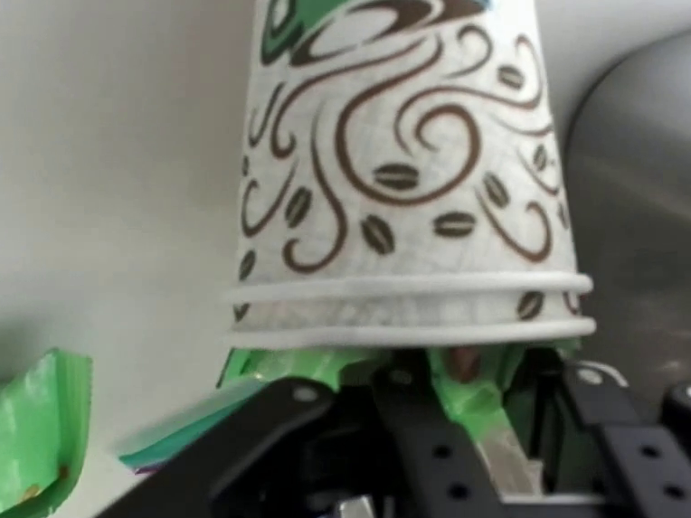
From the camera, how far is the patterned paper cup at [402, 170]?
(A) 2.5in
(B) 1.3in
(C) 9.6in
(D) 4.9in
(D) 4.9in
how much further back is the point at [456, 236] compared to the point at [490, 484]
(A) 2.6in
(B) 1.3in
(B) 1.3in
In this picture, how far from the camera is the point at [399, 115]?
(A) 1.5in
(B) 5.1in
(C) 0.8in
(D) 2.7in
(B) 5.1in
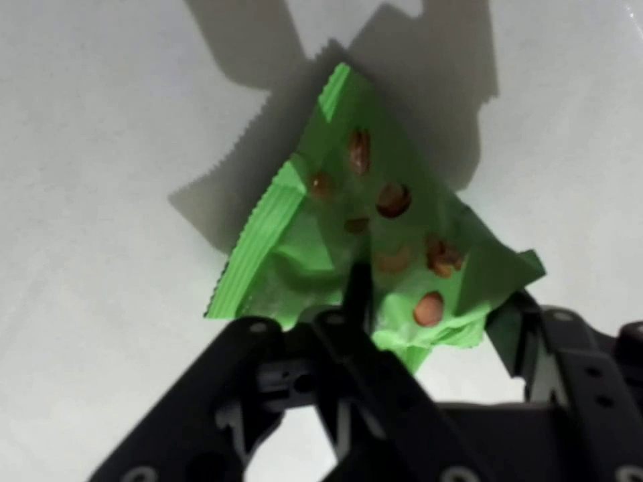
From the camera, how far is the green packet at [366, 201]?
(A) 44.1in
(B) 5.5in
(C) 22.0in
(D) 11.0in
(B) 5.5in
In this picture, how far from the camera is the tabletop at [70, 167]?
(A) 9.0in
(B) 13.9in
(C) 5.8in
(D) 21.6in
(C) 5.8in
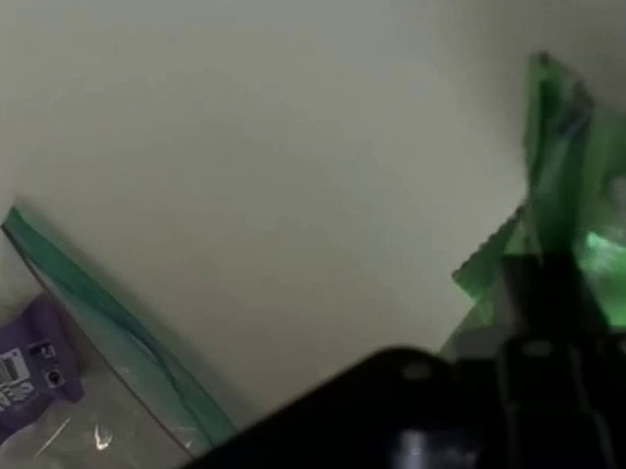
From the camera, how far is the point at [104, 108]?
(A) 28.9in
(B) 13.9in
(B) 13.9in
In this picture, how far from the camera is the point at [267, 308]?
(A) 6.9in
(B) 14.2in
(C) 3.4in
(B) 14.2in
